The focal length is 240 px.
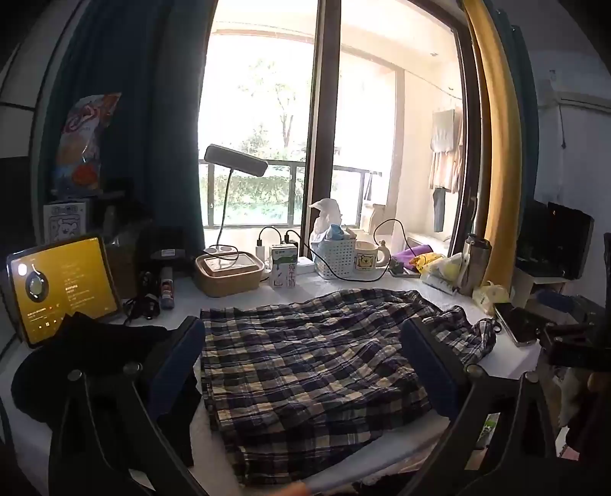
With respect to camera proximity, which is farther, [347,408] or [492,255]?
[492,255]

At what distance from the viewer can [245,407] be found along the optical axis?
0.733ft

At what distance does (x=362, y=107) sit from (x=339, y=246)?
6.728ft

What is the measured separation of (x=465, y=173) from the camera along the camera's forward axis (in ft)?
3.045

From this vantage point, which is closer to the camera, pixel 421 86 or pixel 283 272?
pixel 283 272

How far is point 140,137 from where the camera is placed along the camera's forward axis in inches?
17.77

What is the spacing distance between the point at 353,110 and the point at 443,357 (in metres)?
2.456

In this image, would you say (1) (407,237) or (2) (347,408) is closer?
(2) (347,408)

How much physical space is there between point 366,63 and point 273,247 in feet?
7.832

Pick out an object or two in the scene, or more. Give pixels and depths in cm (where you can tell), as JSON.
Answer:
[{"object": "food box", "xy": [228, 272], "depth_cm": 52.5}, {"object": "lit tablet", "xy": [61, 286]}, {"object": "white table", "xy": [382, 284]}, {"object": "black garment", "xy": [92, 355]}]

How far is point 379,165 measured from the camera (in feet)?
7.556

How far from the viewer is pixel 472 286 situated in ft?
1.762

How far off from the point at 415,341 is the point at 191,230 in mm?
580

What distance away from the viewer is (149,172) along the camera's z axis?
0.473 metres

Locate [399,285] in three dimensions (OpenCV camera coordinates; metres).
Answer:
(0.275, 0.094, 0.628)

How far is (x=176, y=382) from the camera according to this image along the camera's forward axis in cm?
7.1

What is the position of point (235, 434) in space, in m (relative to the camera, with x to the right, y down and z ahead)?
(-0.071, 0.191, 0.184)

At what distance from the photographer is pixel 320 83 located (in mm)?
600
